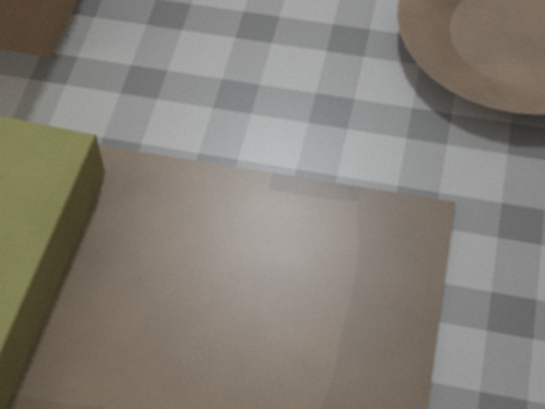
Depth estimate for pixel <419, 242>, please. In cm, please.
54.9
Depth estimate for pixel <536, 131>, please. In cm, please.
59.2
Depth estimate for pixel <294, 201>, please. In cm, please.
56.5
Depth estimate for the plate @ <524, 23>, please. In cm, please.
63.4
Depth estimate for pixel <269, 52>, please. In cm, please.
62.9
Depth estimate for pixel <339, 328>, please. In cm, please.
52.1
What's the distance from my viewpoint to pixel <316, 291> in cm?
53.3
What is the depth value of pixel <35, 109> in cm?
60.7
